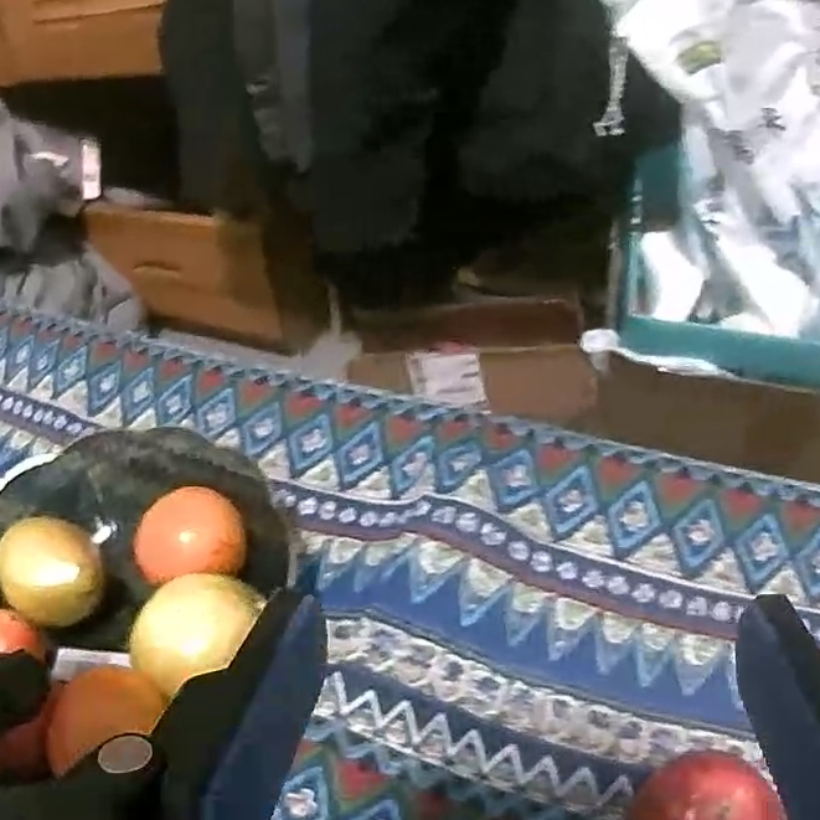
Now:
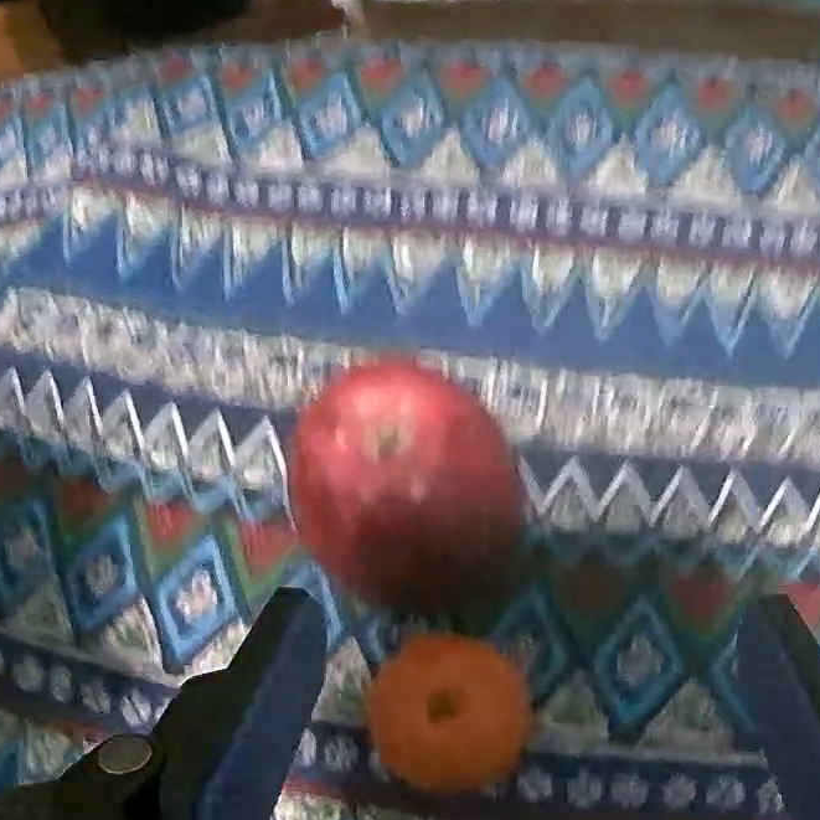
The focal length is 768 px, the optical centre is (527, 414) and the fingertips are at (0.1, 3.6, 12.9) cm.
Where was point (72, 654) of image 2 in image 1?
out of view
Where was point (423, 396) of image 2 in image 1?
[744, 785]
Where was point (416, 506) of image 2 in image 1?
out of view
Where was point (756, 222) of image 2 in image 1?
out of view
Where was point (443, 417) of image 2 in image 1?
[757, 801]
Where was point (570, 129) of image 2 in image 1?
[814, 560]
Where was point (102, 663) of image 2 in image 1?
out of view
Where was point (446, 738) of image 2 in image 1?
out of view
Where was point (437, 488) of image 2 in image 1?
out of view
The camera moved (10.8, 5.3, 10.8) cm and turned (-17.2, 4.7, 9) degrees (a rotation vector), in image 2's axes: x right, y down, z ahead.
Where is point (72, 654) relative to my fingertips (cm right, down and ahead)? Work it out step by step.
In image 1: out of view, so can't triangulate
Estimated depth ≈ 21.4 cm
Right of the camera ≈ -15.2 cm
Down from the camera ≈ 8.0 cm
From the fingertips = (right, down, depth) - fingertips = (-15.2, 8.0, 21.4) - (0.1, 3.6, 12.9) = (-15.3, 4.4, 8.5) cm
Between the fingers? no
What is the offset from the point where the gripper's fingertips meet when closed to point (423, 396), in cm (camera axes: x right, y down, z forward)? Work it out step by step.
In image 1: (744, 785)
Lens distortion: too large to triangulate
Estimated depth ≈ 20.7 cm
Right of the camera = (x - centre x) × depth / focal length = (423 - 527) × 20.7 / 768 = -2.8 cm
Down from the camera = (y - centre y) × depth / focal length = (396 - 414) × 20.7 / 768 = -0.5 cm
From the fingertips = (right, down, depth) - fingertips = (-2.8, -0.5, 20.7) - (0.1, 3.6, 12.9) = (-2.9, -4.1, 7.8) cm
Between the fingers? no
